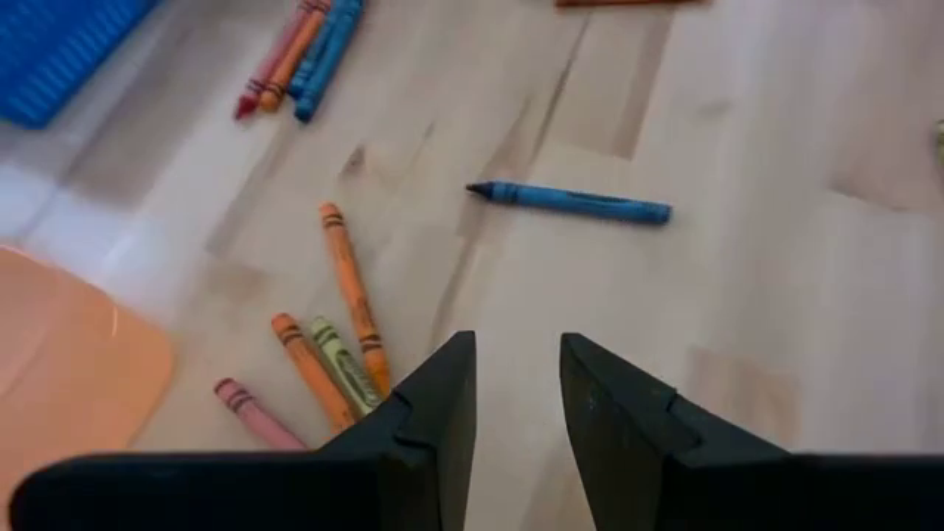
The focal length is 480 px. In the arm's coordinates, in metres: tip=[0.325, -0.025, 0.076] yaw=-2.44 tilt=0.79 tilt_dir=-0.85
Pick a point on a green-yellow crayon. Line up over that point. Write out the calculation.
Green-yellow crayon: pixel (342, 366)
Going straight down, the gripper lands at: (509, 411)
Gap right in the image ≈ -0.065 m
Gap up in the image ≈ 0.017 m
Image right, in the arm's axes = (cos(yaw), sin(yaw)) = (cos(-2.44), sin(-2.44)) = (-0.764, -0.645)
Image up, in the arm's axes = (-sin(yaw), cos(yaw)) = (0.645, -0.764)
Move = gap right · image right + gap up · image up = -0.065 · (-0.764, -0.645) + 0.017 · (0.645, -0.764) = (0.061, 0.029) m
Target = tip + move = (0.325, -0.025) + (0.061, 0.029) = (0.386, 0.004) m
Distance to move = √(0.061² + 0.029²) = 0.068 m
Lined up to begin with (within 0.02 m)? 0.068 ≥ 0.02, so no
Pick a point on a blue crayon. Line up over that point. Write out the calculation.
Blue crayon: pixel (608, 207)
Going straight down, the gripper lands at: (509, 411)
Gap right in the image ≈ 0.046 m
Gap up in the image ≈ 0.085 m
Image right, in the arm's axes = (cos(yaw), sin(yaw)) = (cos(-2.44), sin(-2.44)) = (-0.764, -0.645)
Image up, in the arm's axes = (-sin(yaw), cos(yaw)) = (0.645, -0.764)
Move = gap right · image right + gap up · image up = 0.046 · (-0.764, -0.645) + 0.085 · (0.645, -0.764) = (0.020, -0.095) m
Target = tip + move = (0.325, -0.025) + (0.020, -0.095) = (0.345, -0.120) m
Distance to move = √(0.020² + (-0.095)²) = 0.097 m
Lined up to begin with (within 0.02 m)? 0.097 ≥ 0.02, so no
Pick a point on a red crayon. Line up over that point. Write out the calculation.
Red crayon: pixel (230, 391)
Going straight down, the gripper lands at: (509, 411)
Gap right in the image ≈ -0.111 m
Gap up in the image ≈ 0.008 m
Image right, in the arm's axes = (cos(yaw), sin(yaw)) = (cos(-2.44), sin(-2.44)) = (-0.764, -0.645)
Image up, in the arm's axes = (-sin(yaw), cos(yaw)) = (0.645, -0.764)
Move = gap right · image right + gap up · image up = -0.111 · (-0.764, -0.645) + 0.008 · (0.645, -0.764) = (0.090, 0.065) m
Target = tip + move = (0.325, -0.025) + (0.090, 0.065) = (0.415, 0.040) m
Distance to move = √(0.090² + 0.065²) = 0.111 m
Lined up to begin with (within 0.02 m)? 0.111 ≥ 0.02, so no
